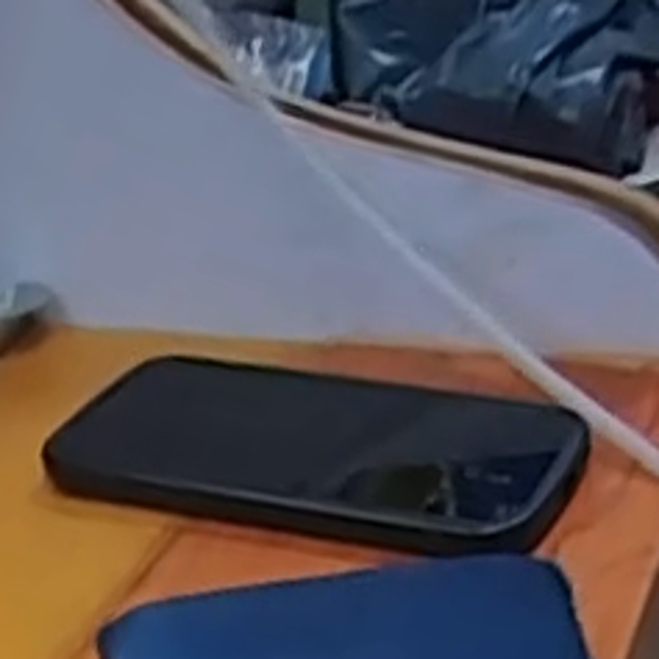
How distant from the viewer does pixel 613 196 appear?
54.2cm

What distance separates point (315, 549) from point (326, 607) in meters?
0.081

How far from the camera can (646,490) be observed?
470 mm

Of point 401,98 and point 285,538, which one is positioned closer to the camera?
point 285,538

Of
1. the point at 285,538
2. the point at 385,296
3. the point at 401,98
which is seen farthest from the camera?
the point at 401,98

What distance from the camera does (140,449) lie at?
0.545 m

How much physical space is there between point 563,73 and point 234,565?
0.307 metres

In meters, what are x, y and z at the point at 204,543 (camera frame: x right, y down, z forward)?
(-0.037, 0.062, 0.469)

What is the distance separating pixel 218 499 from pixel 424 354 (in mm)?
123

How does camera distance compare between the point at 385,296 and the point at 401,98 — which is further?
the point at 401,98

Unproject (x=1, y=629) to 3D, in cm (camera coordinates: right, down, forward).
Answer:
(-9.0, 8.2, 43.8)

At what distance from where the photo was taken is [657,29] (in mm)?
759

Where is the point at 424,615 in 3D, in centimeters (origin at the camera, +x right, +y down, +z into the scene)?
(2.2, 6.6, 37.0)

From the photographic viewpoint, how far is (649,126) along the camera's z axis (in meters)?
0.730

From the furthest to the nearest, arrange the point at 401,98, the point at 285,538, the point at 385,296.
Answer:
the point at 401,98, the point at 385,296, the point at 285,538

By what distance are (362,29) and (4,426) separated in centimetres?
32.0

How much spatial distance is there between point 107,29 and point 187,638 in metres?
0.257

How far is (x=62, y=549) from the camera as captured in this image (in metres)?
0.473

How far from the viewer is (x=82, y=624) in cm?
43.8

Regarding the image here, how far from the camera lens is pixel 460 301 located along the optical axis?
0.545m

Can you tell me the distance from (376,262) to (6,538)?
0.521 ft

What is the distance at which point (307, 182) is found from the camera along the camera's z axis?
0.550 metres
